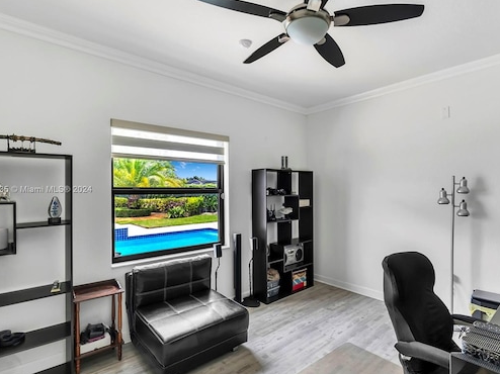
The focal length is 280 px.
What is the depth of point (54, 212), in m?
2.25
